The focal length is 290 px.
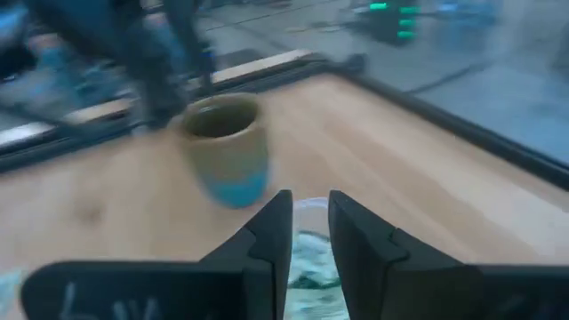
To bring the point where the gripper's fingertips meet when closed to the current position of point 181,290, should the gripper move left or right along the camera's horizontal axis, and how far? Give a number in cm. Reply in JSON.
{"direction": "left", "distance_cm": 2.2}

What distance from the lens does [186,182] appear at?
403 mm

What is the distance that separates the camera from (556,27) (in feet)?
8.277

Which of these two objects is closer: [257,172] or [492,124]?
[257,172]

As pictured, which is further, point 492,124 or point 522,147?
point 492,124

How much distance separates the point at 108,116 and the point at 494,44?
133.60 inches

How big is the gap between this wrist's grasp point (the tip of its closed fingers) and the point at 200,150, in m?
0.191

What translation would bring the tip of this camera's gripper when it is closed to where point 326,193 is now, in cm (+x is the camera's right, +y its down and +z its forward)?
(4.1, 2.3, 24.8)

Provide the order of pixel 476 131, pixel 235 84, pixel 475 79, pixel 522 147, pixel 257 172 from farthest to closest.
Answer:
1. pixel 475 79
2. pixel 235 84
3. pixel 476 131
4. pixel 522 147
5. pixel 257 172

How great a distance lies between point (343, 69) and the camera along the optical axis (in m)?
0.622

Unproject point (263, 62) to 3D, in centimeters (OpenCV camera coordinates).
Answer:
(-5.2, -23.7, 70.2)

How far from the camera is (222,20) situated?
4.177 meters

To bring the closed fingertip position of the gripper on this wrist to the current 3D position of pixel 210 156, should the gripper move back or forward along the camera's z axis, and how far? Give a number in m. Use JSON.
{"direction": "forward", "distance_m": 0.168}

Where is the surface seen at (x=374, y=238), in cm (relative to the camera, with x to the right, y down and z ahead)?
(2.1, 1.9, 6.9)

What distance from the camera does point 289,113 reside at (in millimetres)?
535

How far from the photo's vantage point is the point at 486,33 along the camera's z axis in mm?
2902

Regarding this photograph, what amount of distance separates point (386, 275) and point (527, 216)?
33.1 centimetres

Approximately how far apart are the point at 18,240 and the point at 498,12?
3.836 metres

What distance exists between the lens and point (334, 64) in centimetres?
63.8

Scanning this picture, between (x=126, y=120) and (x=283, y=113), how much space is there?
0.290 m

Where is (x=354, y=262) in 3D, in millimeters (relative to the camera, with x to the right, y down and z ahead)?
(19, 29, 81)

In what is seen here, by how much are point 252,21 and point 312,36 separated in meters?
0.997

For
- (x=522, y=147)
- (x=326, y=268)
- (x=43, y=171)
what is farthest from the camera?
(x=43, y=171)

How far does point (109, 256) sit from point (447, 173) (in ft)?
1.349

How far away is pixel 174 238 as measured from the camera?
325 mm

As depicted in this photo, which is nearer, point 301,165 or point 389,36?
point 301,165

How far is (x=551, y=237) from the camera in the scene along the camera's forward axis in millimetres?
275
